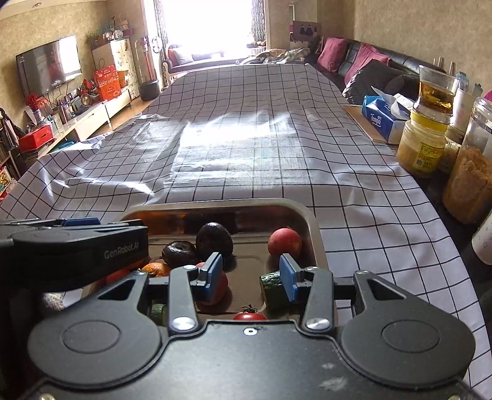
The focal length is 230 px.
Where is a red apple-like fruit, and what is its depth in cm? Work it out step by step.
Pixel: (284, 242)
Edge pixels: (268, 241), (302, 243)
Apparent span = √((302 − 268)² + (243 − 241)²) = 34 px
Actual span ≈ 3.5 cm
Distance from the camera = focal length × actual span ÷ apparent span = 230 × 3.5 ÷ 34 = 23.7 cm
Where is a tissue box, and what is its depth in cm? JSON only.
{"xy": [383, 118], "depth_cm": 41.5}
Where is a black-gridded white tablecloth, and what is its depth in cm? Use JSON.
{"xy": [246, 148], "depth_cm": 39.5}
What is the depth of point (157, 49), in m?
3.309
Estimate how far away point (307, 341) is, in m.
0.049
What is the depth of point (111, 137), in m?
0.536
